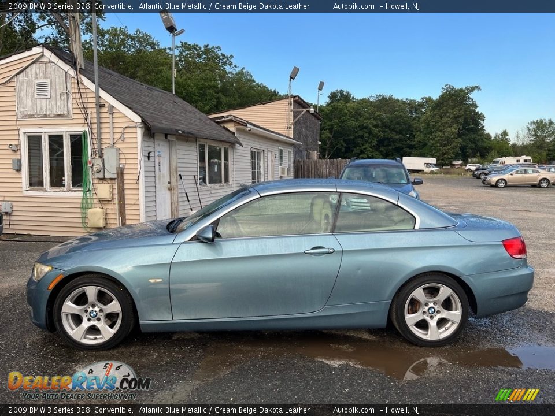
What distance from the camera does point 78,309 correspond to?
11.1 feet

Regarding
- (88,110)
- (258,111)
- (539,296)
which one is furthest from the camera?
(258,111)

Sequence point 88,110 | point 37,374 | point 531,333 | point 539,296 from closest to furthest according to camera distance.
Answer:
point 37,374, point 531,333, point 539,296, point 88,110

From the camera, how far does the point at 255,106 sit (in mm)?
26469

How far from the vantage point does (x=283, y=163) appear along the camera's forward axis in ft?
68.9

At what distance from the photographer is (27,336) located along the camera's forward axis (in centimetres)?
372

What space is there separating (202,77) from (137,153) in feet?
118

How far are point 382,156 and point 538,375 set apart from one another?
67753 mm

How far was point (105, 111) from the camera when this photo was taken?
327 inches

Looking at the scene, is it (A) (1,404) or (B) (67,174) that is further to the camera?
(B) (67,174)

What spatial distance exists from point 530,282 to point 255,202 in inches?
102

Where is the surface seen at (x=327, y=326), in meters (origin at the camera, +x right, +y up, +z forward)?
(0.43, -1.03, 3.41)

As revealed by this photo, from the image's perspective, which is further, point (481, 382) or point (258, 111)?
point (258, 111)

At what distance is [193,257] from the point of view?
3303 mm

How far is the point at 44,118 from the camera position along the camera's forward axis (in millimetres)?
8562

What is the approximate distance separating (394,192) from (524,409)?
193cm

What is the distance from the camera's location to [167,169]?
372 inches

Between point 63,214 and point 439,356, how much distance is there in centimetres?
824

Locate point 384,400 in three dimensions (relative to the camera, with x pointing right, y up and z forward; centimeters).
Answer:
(74, -134, 273)

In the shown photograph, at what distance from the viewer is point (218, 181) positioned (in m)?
12.3

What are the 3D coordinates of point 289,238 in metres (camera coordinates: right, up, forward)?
(0.10, -0.26, 3.39)

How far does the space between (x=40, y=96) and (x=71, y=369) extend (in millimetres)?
7464

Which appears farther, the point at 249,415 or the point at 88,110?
the point at 88,110
